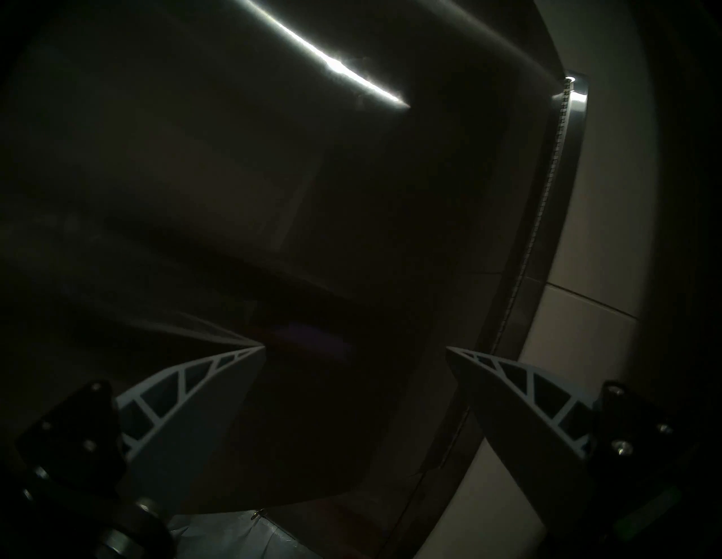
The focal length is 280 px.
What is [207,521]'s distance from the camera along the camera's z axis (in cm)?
41.5

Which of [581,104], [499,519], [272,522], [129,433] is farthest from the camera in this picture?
[272,522]

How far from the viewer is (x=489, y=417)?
0.083 metres

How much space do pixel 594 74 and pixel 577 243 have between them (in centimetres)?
26.7

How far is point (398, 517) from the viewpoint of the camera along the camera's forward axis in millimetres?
275

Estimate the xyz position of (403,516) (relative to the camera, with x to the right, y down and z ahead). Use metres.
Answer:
(0.053, 0.271, 0.273)

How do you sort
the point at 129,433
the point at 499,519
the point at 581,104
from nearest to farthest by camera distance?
1. the point at 129,433
2. the point at 499,519
3. the point at 581,104

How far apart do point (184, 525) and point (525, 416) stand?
68.4 cm

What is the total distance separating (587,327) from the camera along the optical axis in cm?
25.4

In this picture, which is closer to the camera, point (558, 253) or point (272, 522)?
point (558, 253)

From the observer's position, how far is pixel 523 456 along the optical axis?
0.216 ft

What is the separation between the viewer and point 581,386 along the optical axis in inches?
9.63

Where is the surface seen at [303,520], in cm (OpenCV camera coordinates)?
(-7.4, 34.0, 33.3)

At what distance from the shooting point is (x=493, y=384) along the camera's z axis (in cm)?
8.1

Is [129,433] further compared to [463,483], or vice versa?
[463,483]

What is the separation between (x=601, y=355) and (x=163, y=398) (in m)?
0.357

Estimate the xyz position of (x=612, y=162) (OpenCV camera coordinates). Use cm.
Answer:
(30.7, -13.8, 26.9)

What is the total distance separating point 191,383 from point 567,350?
325 mm

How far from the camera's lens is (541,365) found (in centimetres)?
26.2

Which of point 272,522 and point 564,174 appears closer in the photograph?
point 564,174

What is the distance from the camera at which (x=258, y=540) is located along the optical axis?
37.5cm

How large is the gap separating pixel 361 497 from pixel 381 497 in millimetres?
25

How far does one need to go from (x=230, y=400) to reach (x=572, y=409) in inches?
4.00
